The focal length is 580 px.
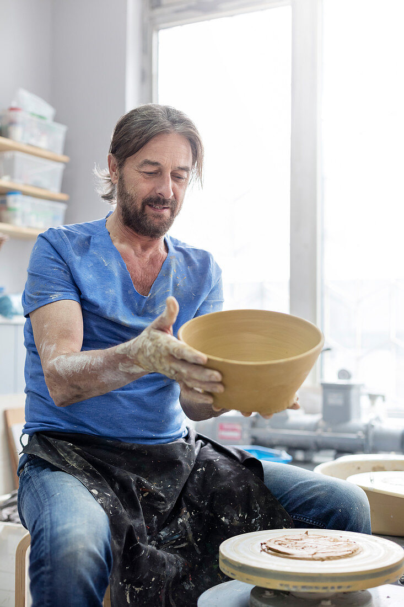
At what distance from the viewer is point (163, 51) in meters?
3.25

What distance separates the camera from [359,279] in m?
2.73

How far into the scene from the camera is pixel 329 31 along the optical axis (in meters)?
2.82

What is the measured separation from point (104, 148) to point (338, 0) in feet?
4.51

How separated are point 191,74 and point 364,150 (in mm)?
1076

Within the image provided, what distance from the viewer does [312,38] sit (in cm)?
281

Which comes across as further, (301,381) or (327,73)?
(327,73)

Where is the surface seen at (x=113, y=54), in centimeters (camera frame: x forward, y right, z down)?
(309, -48, -133)

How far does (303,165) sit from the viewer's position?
2.82 meters

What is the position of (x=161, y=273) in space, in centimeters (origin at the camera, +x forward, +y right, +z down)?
(139, -10, -7)

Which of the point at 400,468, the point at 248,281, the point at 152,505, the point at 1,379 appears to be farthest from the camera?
the point at 248,281

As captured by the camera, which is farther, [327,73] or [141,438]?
[327,73]

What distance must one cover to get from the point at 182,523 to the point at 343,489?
356 mm

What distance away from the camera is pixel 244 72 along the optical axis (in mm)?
3016

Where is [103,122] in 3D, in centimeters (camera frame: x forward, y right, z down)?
(310, -53, -97)

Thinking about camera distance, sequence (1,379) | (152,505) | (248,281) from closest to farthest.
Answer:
1. (152,505)
2. (1,379)
3. (248,281)

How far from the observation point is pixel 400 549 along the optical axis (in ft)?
3.17

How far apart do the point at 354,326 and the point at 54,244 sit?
1.83 meters

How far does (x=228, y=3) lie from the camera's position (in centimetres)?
302

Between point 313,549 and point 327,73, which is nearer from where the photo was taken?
point 313,549

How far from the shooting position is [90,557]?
2.91 feet

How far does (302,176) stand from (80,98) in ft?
4.29

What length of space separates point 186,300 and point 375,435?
4.37ft
